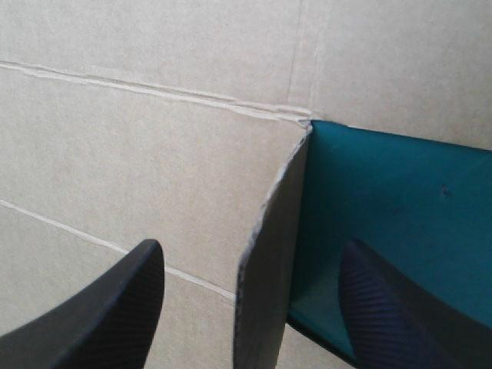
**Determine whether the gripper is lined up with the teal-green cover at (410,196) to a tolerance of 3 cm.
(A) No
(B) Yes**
(A) No

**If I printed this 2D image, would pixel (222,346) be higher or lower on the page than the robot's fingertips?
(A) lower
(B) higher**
(A) lower

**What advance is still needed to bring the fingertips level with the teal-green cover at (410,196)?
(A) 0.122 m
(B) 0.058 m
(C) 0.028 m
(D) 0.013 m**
(C) 0.028 m

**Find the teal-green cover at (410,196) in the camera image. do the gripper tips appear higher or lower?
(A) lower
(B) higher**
(A) lower

